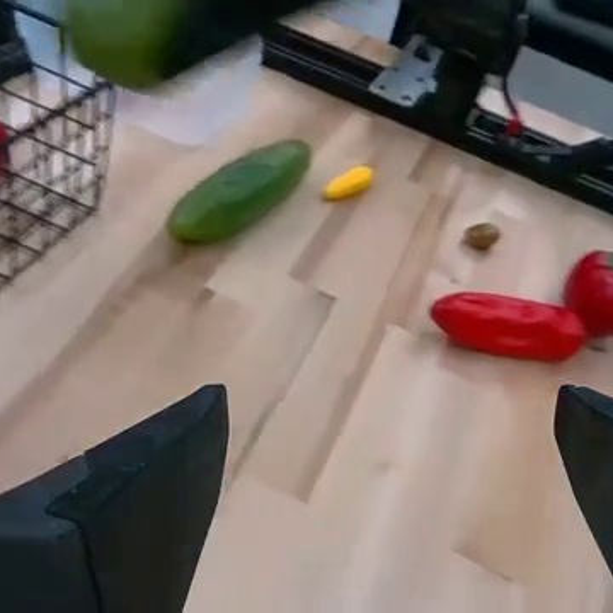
If this photo were rotated 90 degrees counterclockwise, would the red pepper near (508,326) end up nearer the top or bottom?
top
Which object has less sideways clearance from the picture's left border, the red pepper near (508,326) or the tomato near (610,286)?
the red pepper
